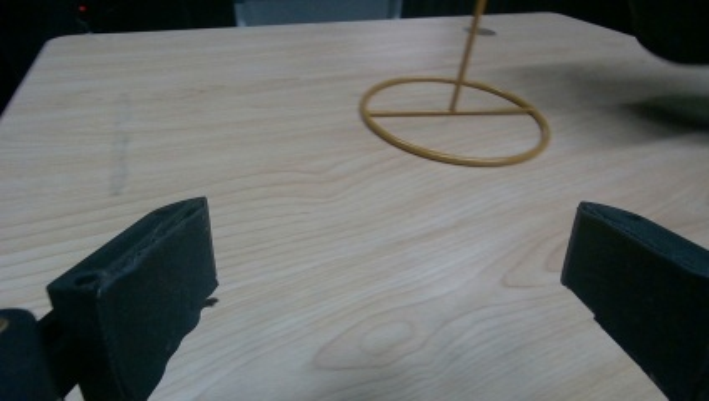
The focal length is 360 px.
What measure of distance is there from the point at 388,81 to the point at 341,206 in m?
0.19

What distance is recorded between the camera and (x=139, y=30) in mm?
1638

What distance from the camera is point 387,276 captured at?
0.18 m

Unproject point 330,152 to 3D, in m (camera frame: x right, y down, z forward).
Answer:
(-0.018, -0.034, 0.260)

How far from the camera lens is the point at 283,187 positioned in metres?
0.23

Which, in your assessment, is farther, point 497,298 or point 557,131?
point 557,131

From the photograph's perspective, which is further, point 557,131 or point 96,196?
point 557,131

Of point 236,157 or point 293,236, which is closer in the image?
point 293,236

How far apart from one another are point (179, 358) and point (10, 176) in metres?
0.18

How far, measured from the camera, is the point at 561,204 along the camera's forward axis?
0.752ft

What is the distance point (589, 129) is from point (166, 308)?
1.157 feet

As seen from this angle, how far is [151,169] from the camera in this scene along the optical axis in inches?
9.22

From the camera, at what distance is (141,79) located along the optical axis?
0.34m

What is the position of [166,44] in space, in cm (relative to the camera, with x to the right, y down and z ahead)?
(-22.4, -18.6, 42.8)

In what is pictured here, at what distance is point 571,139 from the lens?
29.8 cm

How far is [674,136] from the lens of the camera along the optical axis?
314 millimetres

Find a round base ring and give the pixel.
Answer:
(455, 121)

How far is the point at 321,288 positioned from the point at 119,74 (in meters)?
0.33
